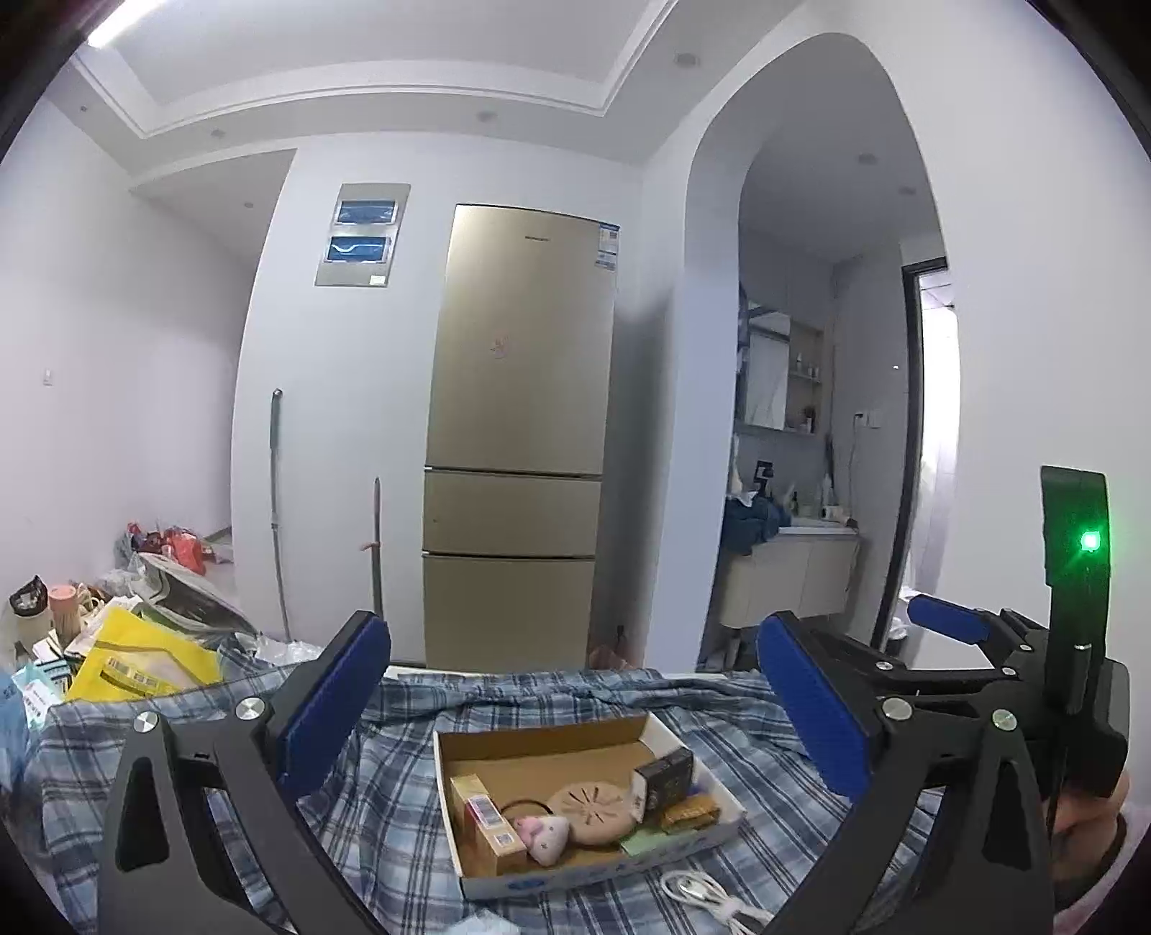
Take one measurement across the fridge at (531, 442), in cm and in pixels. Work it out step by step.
True size: about 51.2 cm
Endpoints: (428, 434), (603, 448)
Size in pixels = sqrt((603 - 428)^2 + (448 - 434)^2) = 176 px
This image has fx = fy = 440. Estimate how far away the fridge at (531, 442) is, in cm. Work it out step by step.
Depth = focal length * true size / size in pixels = 440 * 51.2 / 176 = 128.0 cm
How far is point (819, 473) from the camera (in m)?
2.118
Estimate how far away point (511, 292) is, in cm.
119.4
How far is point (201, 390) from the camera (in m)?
2.290
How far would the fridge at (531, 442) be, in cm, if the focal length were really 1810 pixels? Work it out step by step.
Depth = focal length * true size / size in pixels = 1810 * 51.2 / 176 = 526.5 cm
